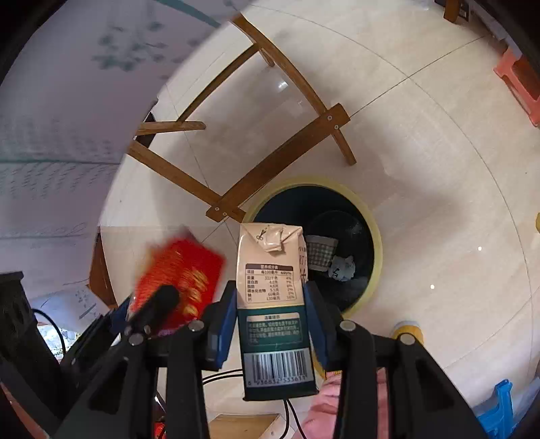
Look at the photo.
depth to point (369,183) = 47 cm.
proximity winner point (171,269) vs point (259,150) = Point (171,269).
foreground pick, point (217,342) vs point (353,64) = Point (217,342).
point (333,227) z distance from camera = 50 cm.
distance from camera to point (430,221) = 39 cm.
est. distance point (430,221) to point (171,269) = 53 cm.
